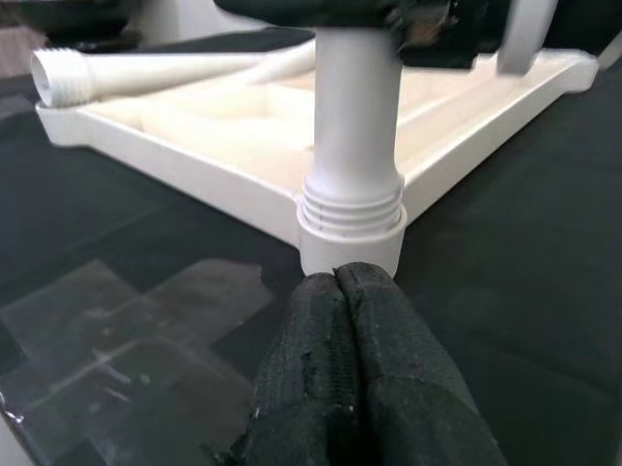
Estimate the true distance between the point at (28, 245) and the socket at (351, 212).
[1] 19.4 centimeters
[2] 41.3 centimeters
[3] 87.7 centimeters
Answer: 1
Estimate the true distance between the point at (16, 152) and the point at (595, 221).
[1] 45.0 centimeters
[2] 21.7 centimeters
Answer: 1
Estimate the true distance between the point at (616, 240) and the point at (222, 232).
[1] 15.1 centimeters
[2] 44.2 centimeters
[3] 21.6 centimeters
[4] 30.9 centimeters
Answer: 3
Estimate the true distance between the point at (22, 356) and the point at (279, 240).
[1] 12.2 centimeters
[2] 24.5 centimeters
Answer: 1
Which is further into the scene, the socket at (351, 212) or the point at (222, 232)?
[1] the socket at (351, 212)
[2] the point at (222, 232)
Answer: 2
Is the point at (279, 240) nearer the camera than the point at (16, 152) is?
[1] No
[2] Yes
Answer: 2
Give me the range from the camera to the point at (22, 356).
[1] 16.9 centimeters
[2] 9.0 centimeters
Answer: 1
